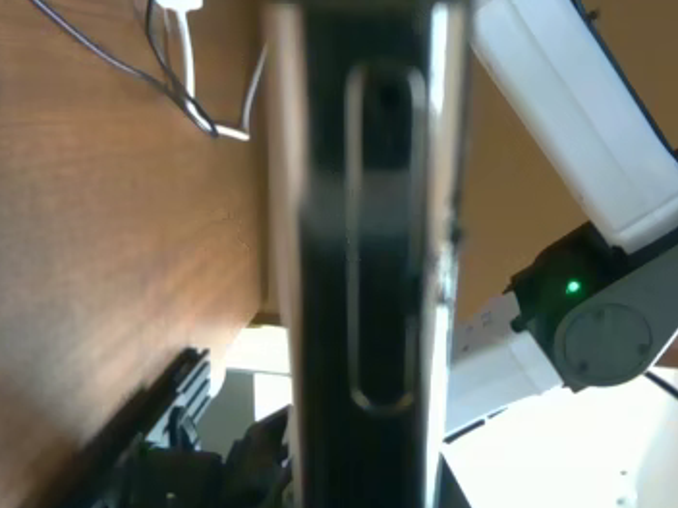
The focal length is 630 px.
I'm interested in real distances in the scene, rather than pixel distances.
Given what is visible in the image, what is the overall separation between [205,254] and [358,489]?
0.660 m

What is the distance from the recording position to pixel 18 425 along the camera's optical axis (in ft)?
1.269

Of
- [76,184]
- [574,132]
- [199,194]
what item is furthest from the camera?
[199,194]

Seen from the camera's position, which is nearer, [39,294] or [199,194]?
[39,294]

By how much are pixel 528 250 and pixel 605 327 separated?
0.547 meters

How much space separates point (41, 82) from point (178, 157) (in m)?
0.220

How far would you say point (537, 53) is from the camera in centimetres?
32.7

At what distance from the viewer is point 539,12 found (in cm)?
31.7

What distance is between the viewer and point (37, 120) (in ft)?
1.269

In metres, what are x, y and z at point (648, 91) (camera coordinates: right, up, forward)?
(0.426, 0.223, 0.825)

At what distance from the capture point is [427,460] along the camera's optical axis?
6.0cm

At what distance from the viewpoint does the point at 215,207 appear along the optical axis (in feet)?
2.370

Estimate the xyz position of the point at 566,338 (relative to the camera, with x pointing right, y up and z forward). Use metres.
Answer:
(0.137, -0.051, 0.371)

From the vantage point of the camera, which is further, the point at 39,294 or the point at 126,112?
the point at 126,112

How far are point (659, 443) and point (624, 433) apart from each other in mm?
148

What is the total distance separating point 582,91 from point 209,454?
36.9 cm

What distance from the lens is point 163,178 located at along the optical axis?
0.573 metres

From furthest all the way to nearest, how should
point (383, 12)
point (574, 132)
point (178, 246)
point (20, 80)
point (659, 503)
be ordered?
point (659, 503) → point (178, 246) → point (20, 80) → point (574, 132) → point (383, 12)

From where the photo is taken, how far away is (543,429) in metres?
2.488

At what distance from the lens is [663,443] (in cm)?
244.2

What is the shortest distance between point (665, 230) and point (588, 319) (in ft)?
0.222

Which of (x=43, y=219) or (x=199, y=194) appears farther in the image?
(x=199, y=194)

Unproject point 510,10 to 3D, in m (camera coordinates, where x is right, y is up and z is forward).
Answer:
(0.090, 0.128, 0.318)
